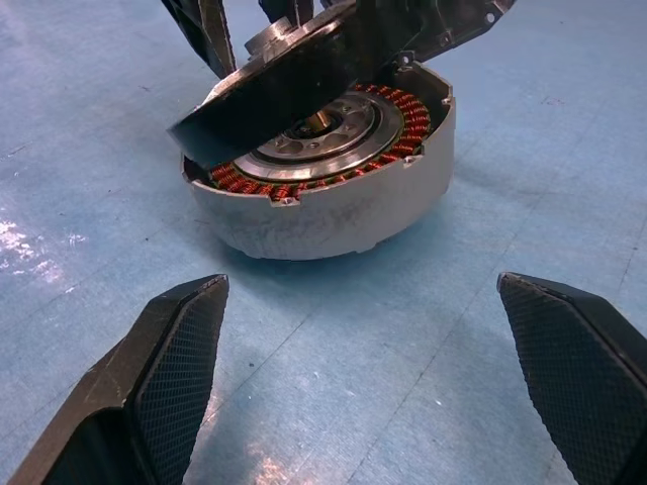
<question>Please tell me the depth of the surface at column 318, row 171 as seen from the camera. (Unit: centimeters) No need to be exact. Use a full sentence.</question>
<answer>From the viewpoint of this photo, the surface at column 318, row 171 is 13 cm away.</answer>
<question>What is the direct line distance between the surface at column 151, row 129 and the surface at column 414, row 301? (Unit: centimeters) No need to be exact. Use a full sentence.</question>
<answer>The straight-line distance between the surface at column 151, row 129 and the surface at column 414, row 301 is 16 cm.</answer>
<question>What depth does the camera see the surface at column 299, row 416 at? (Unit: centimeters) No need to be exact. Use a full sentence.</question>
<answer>The estimated depth of the surface at column 299, row 416 from the camera is 11 cm.</answer>
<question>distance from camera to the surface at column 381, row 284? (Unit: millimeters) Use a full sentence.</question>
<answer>In this image, the depth of the surface at column 381, row 284 is roughly 134 mm.</answer>
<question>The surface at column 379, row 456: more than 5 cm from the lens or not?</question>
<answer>Yes</answer>
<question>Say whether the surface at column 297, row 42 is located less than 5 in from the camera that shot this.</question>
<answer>Yes</answer>
